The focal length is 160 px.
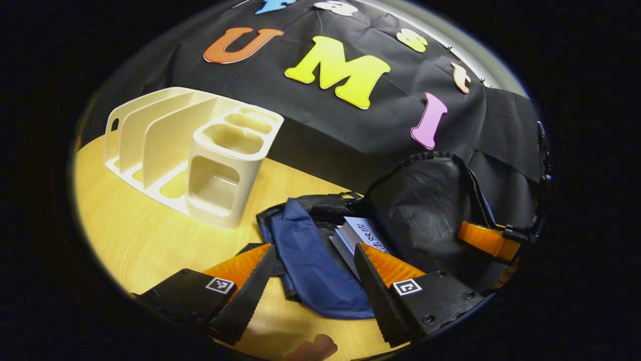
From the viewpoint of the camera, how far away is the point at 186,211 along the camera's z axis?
17.8cm

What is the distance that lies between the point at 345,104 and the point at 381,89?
0.171m

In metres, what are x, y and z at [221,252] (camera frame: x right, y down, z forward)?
(-0.136, 0.110, 0.168)

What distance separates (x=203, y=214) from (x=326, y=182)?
1.564 feet

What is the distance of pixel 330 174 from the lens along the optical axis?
0.620 metres

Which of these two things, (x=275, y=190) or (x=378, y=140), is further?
(x=378, y=140)

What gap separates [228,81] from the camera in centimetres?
39.5

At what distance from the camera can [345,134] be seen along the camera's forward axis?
550 millimetres

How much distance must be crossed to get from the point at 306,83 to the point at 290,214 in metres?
0.504

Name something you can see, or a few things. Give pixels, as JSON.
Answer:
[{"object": "cream bookshelf", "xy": [200, 155]}, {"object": "open schoolbag", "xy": [310, 260]}, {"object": "wooden table", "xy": [150, 235]}]

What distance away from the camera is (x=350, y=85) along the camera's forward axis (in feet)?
1.563

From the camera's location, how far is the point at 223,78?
383mm

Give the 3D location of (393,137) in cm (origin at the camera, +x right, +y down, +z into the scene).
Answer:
(28.8, -19.8, 54.5)

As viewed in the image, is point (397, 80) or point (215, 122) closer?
point (215, 122)

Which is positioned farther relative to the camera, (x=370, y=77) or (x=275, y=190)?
(x=370, y=77)

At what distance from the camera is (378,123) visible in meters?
0.532

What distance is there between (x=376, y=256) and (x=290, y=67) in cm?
63.9

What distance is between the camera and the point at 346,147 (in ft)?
1.851
